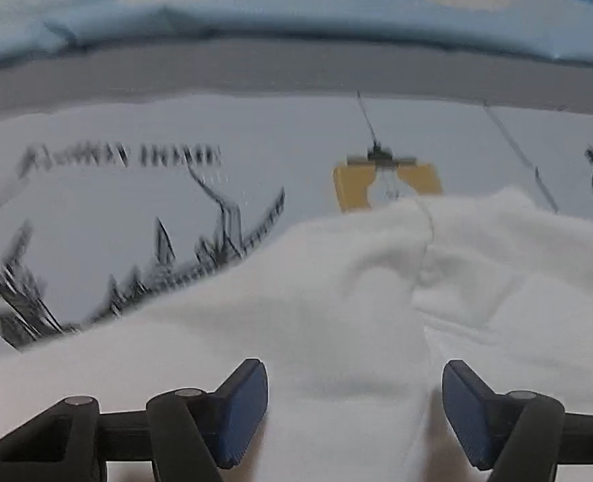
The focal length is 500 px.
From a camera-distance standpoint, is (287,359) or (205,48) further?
(205,48)

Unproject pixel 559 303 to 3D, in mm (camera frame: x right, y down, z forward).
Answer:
(92, 22, 160)

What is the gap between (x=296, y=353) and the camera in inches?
5.48

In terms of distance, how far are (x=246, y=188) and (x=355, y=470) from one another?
0.372 feet

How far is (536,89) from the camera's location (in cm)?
29.2

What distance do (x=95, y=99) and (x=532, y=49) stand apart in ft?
1.036

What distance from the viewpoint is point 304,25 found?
0.315 m

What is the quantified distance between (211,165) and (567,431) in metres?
0.163

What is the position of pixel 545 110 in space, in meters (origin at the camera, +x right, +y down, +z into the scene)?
(0.148, -0.080, 0.271)

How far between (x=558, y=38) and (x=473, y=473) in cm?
39.7

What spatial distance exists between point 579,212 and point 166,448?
20.0cm

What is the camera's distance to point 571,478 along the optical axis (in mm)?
113

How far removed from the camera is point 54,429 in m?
0.085

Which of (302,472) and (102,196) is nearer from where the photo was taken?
(302,472)

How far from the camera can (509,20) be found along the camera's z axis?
0.386 m

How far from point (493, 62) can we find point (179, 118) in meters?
0.215

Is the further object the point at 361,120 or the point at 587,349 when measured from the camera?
the point at 361,120

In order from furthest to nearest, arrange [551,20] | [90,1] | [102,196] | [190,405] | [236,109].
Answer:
1. [551,20]
2. [90,1]
3. [236,109]
4. [102,196]
5. [190,405]

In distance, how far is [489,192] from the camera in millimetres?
206

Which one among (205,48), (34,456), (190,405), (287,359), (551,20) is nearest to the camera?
(34,456)

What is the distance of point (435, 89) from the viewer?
0.269 metres

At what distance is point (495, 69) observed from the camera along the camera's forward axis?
11.97 inches

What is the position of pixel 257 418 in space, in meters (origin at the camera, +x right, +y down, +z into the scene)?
(-0.011, 0.045, 0.123)
